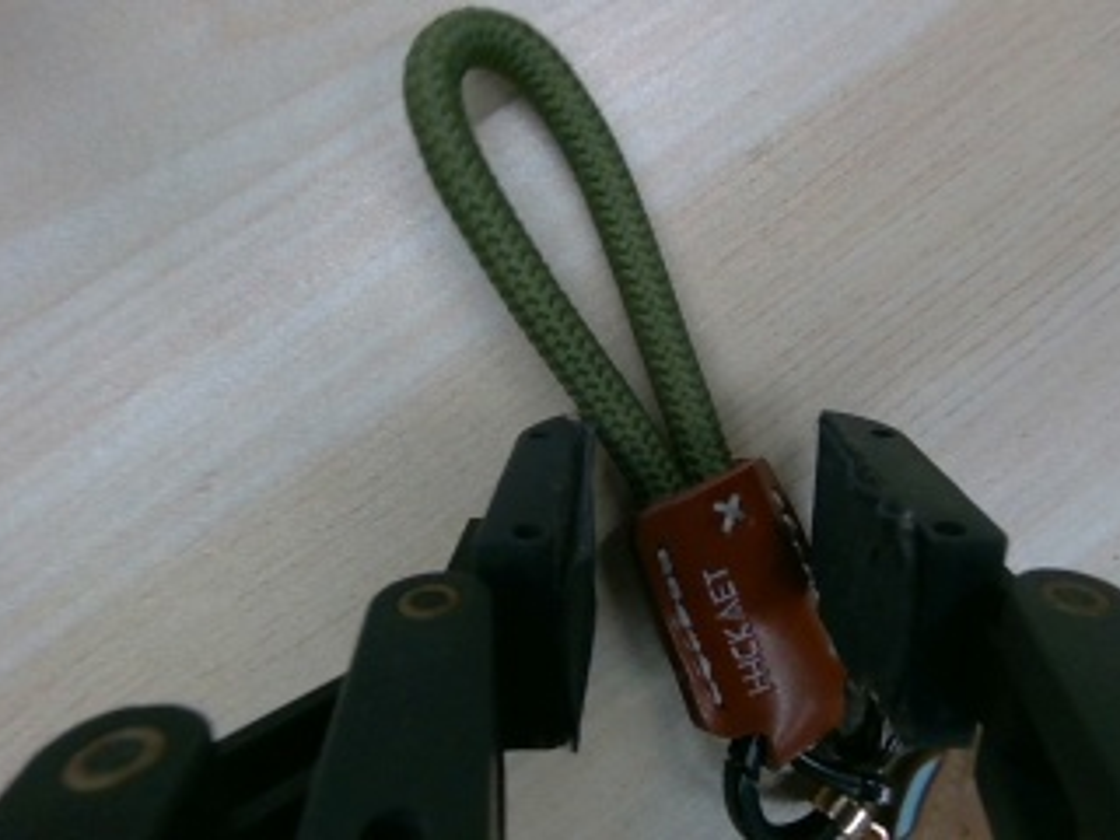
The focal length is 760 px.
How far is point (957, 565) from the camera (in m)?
0.065
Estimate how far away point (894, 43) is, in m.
0.111
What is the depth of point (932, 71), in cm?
11.2
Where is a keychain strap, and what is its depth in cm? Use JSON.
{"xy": [477, 40], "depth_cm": 9.9}
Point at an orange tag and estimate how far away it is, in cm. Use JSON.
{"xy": [719, 537], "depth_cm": 9.7}
